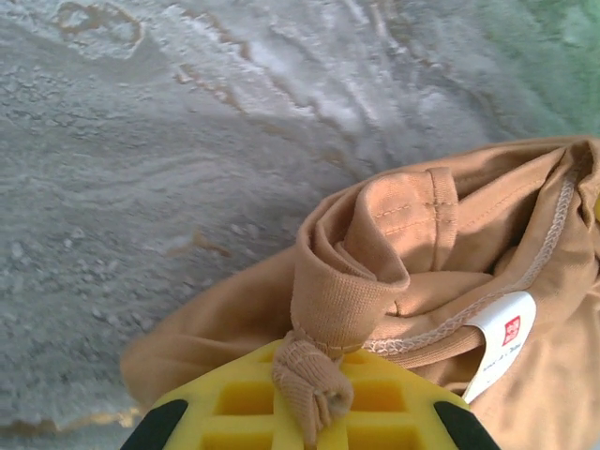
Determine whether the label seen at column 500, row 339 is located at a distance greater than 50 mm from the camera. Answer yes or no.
yes
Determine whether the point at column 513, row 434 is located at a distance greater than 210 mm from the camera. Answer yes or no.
no
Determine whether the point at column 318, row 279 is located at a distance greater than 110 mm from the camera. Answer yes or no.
no
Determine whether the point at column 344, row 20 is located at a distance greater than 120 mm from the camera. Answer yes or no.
yes
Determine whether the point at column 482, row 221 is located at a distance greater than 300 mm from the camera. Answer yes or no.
no
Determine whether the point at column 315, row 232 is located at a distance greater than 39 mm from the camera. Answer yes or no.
yes
